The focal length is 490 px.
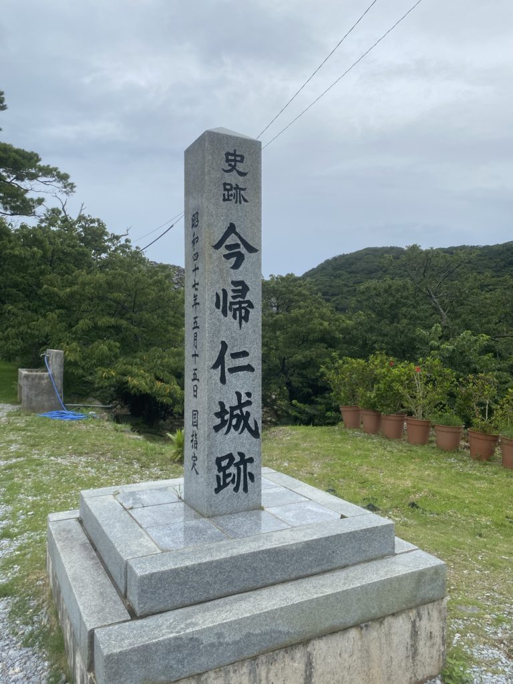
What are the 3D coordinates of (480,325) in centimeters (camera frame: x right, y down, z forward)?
(561, -41, 1235)

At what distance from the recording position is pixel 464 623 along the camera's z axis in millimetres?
2994

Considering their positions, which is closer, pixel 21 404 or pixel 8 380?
pixel 21 404

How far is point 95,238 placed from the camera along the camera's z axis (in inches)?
725

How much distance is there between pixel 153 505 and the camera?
330cm

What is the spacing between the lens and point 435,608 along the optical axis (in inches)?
108

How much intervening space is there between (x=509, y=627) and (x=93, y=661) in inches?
93.3

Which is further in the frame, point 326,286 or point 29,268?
point 326,286

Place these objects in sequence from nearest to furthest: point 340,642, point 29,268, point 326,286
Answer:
point 340,642, point 29,268, point 326,286

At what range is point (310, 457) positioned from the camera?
7.13m

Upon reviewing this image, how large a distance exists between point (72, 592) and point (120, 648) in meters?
0.64

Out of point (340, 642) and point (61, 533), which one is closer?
point (340, 642)

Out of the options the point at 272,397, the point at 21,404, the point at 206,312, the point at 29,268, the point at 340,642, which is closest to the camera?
the point at 340,642

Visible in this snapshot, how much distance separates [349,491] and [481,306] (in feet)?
29.2

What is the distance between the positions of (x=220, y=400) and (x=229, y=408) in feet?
0.28

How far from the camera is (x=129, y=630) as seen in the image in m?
2.14

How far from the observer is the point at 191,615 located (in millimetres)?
2256

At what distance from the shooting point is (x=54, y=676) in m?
2.52

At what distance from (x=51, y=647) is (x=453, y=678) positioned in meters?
2.19

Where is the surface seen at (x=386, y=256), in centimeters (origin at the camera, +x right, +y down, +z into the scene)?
(400, -262, 1518)

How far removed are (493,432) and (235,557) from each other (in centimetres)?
575

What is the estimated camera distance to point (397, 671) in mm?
2596

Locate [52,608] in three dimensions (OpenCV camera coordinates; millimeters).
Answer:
(-1265, 1650, 3059)
